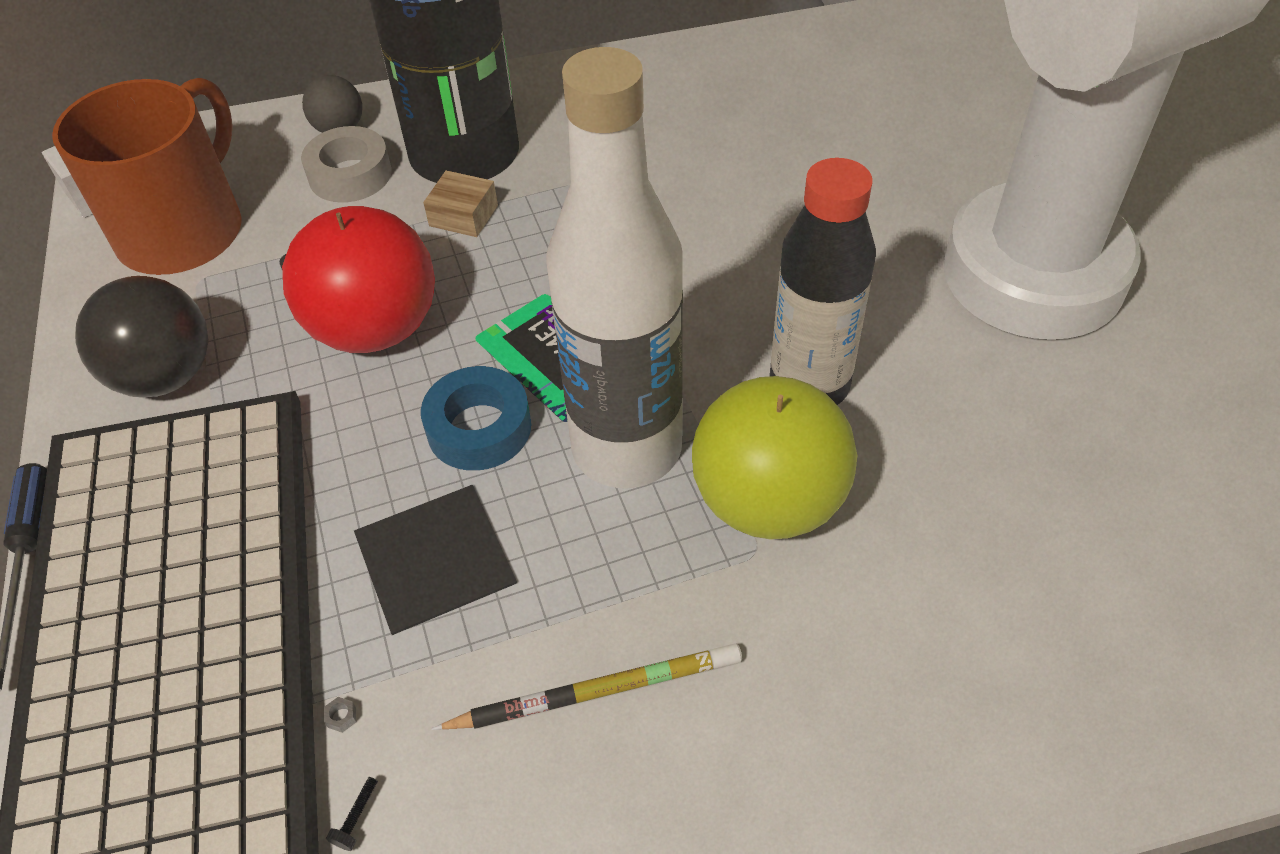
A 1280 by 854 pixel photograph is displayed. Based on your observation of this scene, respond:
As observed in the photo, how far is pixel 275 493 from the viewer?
0.55 m

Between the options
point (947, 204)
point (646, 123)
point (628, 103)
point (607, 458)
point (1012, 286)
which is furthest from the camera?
point (646, 123)

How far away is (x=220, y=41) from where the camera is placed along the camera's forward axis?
2.13m

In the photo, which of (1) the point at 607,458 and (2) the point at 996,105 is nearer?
(1) the point at 607,458

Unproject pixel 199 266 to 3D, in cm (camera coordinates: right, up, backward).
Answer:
(-27.6, 10.1, -68.3)

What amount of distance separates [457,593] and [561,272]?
17.1 centimetres

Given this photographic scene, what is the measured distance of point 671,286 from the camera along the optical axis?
0.47 m

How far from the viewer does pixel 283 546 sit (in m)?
0.54

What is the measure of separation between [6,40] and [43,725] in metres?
2.14

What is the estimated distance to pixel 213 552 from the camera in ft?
1.75

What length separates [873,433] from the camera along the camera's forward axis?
0.59 m

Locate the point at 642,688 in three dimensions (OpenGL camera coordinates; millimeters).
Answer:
(1, -120, -502)

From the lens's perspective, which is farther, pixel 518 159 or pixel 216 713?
pixel 518 159

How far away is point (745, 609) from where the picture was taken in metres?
0.53

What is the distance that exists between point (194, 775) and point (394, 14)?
1.387 ft

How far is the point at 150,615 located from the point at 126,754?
6.8cm

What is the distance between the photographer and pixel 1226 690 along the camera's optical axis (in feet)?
1.62
